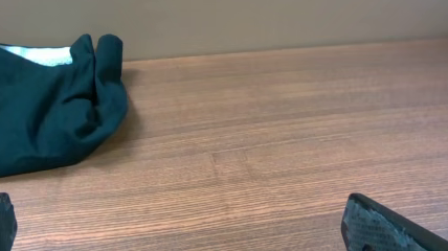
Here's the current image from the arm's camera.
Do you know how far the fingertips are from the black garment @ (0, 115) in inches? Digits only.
13.9
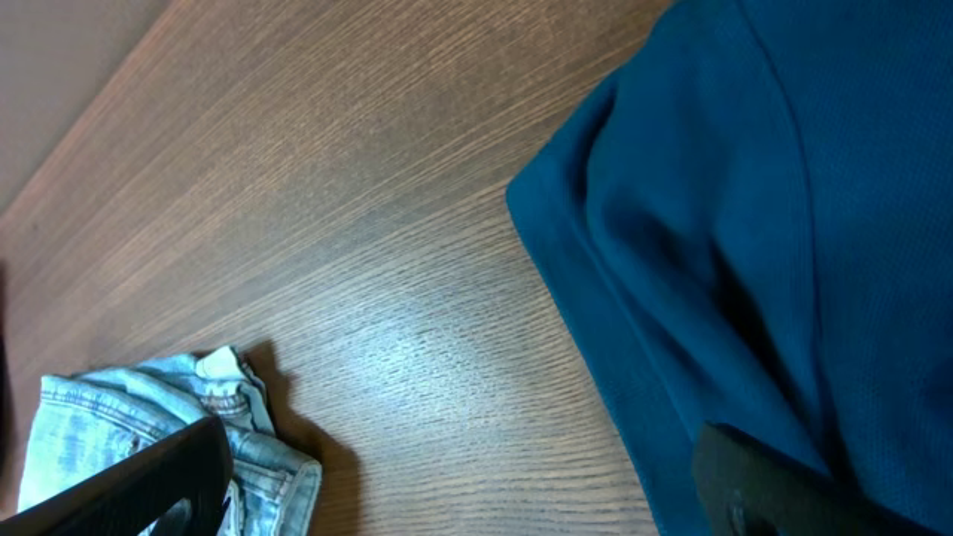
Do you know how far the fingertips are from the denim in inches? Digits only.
12.1
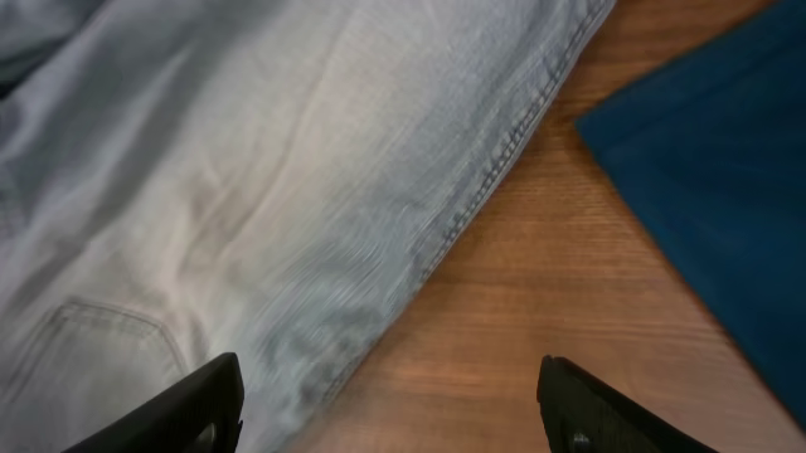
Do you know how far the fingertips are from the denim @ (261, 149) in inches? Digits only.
6.6
